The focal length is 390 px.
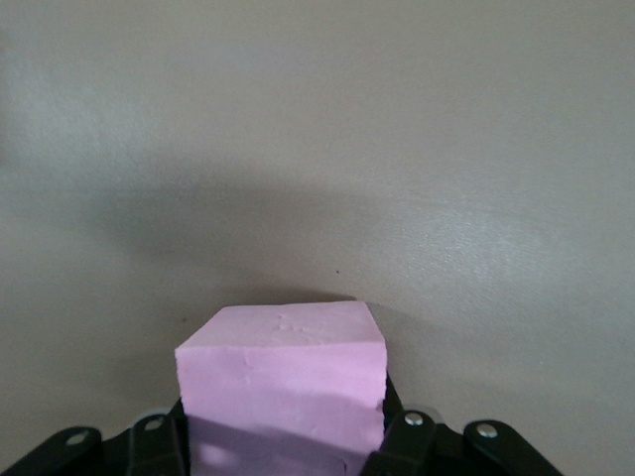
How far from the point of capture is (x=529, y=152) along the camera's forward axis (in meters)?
0.171

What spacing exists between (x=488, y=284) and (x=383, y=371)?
3.39 inches

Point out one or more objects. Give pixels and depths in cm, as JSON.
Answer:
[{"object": "pink block", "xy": [280, 383], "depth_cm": 11.4}]

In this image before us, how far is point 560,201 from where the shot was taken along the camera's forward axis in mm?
172

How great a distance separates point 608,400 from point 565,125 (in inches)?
5.03

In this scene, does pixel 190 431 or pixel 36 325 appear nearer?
pixel 190 431

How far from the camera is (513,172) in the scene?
0.172 m

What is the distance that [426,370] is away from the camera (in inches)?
6.96

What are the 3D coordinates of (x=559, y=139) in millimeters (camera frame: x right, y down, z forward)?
(107, -45, 171)

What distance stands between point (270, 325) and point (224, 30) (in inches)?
5.23

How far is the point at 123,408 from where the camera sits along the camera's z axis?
181 millimetres

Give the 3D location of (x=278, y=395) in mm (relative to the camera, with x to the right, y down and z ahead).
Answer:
(-12, 47, 115)

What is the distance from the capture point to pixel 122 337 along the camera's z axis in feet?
0.589

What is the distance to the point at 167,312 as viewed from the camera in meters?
0.179

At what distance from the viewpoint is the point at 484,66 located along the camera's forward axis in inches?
6.69

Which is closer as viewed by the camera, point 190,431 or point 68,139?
point 190,431

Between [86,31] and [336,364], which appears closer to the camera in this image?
[336,364]

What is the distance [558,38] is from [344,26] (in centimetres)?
9.5
